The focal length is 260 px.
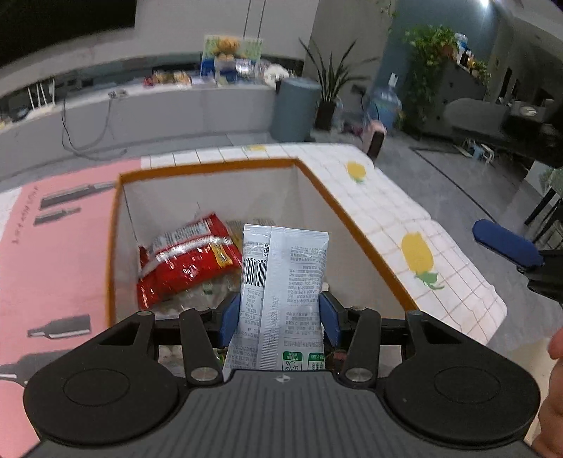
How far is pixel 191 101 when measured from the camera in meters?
1.247

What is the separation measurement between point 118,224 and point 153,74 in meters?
1.571

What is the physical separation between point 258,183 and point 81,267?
25.2 cm

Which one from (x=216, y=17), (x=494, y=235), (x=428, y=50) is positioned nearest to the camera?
(x=494, y=235)

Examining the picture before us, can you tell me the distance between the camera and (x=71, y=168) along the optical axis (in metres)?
1.027

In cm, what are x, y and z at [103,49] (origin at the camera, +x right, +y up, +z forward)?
(-101.1, 106.0, 93.8)

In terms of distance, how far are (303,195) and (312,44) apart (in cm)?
176.9

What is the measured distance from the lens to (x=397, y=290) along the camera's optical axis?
0.631ft

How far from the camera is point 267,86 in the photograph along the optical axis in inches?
55.34

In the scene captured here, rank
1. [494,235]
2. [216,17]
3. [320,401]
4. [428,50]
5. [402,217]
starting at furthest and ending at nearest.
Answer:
[428,50] → [216,17] → [402,217] → [494,235] → [320,401]

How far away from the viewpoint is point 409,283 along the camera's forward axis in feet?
1.135

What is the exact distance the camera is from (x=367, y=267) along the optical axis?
0.224 m

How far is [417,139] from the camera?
2.289m

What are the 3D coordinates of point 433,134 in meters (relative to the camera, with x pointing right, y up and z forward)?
(1.651, 1.123, 2.384)

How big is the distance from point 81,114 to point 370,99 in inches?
84.66

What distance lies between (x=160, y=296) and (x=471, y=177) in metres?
2.720

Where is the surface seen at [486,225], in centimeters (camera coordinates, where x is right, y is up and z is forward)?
(13.7, 0.8, 13.8)

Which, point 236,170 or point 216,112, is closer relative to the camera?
point 236,170

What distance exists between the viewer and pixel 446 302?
1.090 feet

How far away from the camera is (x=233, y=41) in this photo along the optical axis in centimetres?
125.2

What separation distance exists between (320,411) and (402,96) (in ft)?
9.033

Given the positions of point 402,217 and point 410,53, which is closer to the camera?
point 402,217

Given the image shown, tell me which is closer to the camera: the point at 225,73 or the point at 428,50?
the point at 225,73
